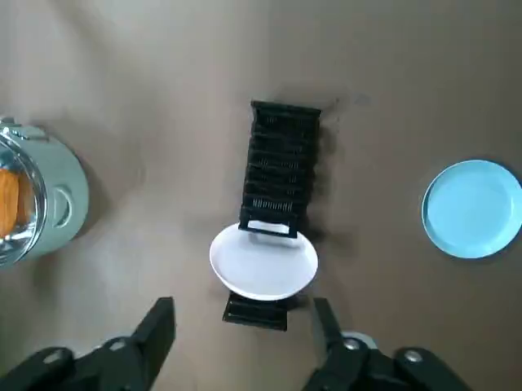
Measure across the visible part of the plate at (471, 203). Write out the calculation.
Physical size ≈ 18.6 cm
Edge pixels: (471, 160), (471, 258)
Size in pixels = 258 - 160 = 98 px
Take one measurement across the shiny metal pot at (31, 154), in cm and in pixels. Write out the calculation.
Physical size ≈ 22.4 cm
Edge pixels: (44, 132), (44, 252)
Size in pixels = 252 - 132 = 120 px
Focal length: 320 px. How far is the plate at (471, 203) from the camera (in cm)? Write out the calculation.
Depth = focal length · physical size / size in pixels = 320 · 18.6 / 98 = 60.7 cm
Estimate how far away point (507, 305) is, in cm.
61.5
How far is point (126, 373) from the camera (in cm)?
8.2
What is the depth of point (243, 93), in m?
0.607
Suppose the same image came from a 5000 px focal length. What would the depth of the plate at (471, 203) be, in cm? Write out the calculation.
Depth = focal length · physical size / size in pixels = 5000 · 18.6 / 98 = 949.0 cm
